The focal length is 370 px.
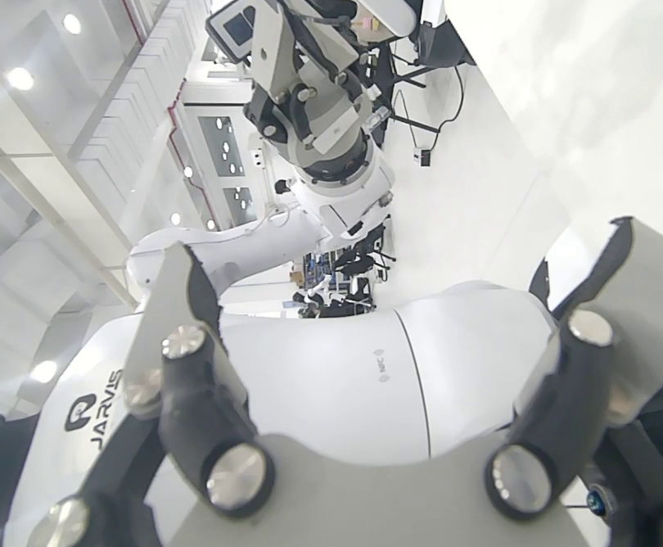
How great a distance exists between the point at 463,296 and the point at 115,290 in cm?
448.3

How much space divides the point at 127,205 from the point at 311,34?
15.219 feet

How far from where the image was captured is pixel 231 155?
4844 mm

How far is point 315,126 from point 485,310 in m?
0.324

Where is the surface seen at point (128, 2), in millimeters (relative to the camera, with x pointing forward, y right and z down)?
(4180, -2159, -2991)

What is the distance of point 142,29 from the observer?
438.1 centimetres

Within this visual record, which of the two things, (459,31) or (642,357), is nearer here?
(642,357)

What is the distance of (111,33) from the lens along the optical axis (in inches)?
163.85

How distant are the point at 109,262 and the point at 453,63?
399.2 cm

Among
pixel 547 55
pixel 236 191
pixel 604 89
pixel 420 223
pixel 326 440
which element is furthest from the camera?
pixel 236 191

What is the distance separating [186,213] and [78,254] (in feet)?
4.603

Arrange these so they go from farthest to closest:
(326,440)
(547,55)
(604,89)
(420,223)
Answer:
(420,223) → (326,440) → (547,55) → (604,89)

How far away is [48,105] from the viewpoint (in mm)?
3681

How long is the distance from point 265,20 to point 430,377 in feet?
1.224

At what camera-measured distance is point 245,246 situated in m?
0.637

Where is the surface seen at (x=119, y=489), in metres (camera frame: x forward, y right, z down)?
(0.086, -0.037, 0.039)

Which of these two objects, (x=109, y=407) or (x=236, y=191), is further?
(x=236, y=191)

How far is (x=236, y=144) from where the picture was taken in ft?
15.602

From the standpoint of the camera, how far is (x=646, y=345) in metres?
0.068

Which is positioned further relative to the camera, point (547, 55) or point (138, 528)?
point (547, 55)

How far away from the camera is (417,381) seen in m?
0.421

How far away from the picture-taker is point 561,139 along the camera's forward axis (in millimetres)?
268

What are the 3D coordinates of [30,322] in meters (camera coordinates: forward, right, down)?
(4.176, -2.640, 0.366)
